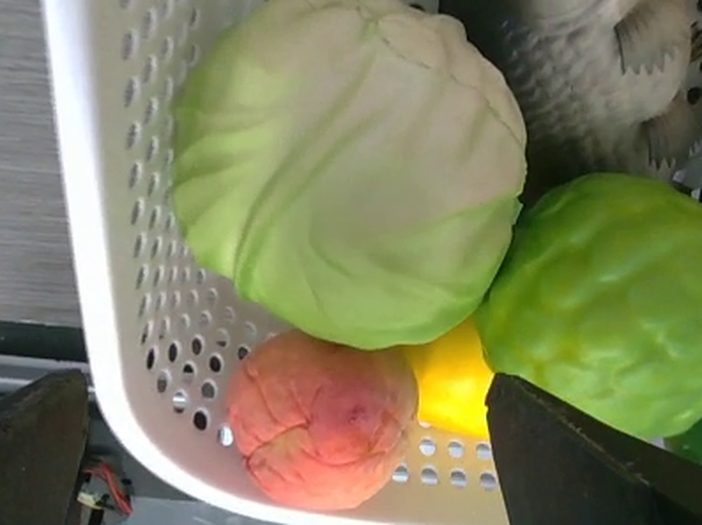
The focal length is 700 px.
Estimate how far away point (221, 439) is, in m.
0.251
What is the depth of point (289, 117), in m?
0.153
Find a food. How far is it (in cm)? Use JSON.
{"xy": [336, 161], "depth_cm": 15.2}
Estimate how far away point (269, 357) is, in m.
0.219
